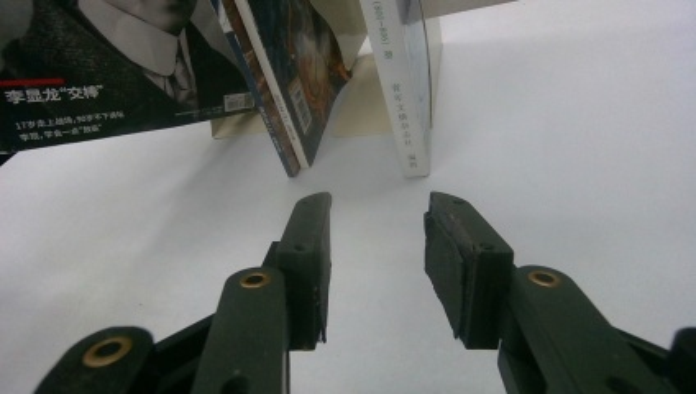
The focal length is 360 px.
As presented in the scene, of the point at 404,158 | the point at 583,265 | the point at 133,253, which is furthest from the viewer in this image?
the point at 133,253

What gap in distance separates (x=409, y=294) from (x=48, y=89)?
11.32 inches

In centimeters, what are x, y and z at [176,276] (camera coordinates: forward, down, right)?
(24.6, 5.5, -11.9)

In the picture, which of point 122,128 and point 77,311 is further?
point 122,128

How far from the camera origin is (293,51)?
0.248 m

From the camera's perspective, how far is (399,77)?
189mm

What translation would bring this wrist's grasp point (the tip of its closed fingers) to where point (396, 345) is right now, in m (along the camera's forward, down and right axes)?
(0.059, 0.064, 0.014)

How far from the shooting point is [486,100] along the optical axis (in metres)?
0.274

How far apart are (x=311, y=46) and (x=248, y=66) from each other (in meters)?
0.082

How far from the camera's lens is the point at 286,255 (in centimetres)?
7.2

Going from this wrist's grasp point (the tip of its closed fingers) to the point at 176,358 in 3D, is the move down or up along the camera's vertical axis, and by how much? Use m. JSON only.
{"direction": "down", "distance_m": 0.022}

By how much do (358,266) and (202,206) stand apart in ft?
0.506

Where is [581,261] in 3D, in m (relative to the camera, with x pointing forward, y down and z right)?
(0.171, 0.031, 0.113)

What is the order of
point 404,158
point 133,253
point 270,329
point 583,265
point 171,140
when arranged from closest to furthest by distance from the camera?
point 270,329 < point 583,265 < point 404,158 < point 133,253 < point 171,140

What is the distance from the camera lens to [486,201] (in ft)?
0.693

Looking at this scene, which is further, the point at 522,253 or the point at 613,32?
the point at 613,32

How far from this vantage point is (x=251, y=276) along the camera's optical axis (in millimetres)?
70

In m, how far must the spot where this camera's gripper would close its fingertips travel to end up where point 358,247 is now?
0.107

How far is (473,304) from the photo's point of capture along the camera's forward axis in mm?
75

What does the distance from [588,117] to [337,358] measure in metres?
0.217

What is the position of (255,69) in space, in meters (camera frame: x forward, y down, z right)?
(0.216, -0.078, -0.056)

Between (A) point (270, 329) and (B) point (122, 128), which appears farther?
(B) point (122, 128)

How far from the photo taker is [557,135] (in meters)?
0.230

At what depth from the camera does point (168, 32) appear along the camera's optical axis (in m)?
0.290

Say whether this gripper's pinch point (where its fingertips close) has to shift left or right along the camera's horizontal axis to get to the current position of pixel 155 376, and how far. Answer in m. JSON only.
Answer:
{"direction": "left", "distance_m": 0.040}

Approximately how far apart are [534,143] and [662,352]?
19.3 centimetres

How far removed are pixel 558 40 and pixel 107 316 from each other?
0.409m
